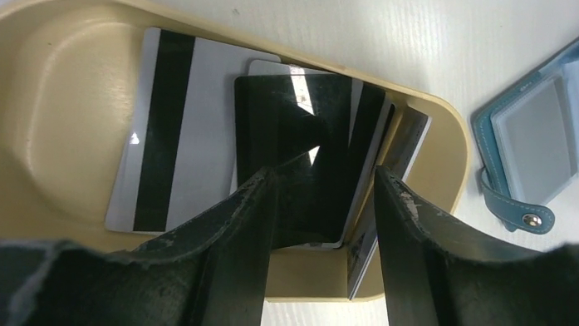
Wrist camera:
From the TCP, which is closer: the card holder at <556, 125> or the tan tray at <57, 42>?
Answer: The nearer one: the tan tray.
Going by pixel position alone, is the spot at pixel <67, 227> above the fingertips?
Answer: No.
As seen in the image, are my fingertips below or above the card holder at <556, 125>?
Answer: The fingertips appear below the card holder at <556, 125> in the image.
